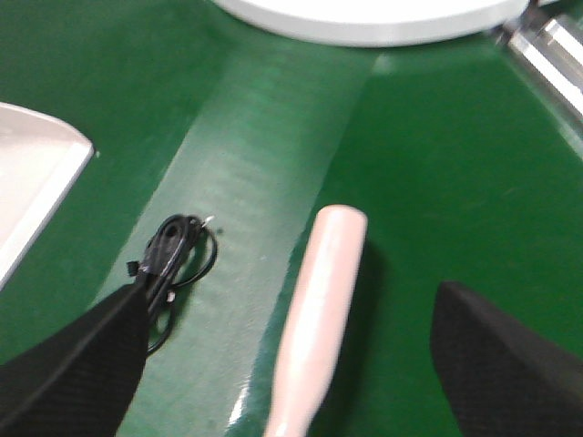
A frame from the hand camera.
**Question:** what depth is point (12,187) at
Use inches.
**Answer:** 18.1in

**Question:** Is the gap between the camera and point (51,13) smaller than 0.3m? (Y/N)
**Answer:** N

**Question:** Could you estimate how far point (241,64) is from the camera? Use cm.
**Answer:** 52.3cm

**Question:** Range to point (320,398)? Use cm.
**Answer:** 28.8cm

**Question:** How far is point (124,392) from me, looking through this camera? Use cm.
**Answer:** 9.0cm

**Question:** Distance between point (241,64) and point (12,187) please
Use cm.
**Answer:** 27.4cm

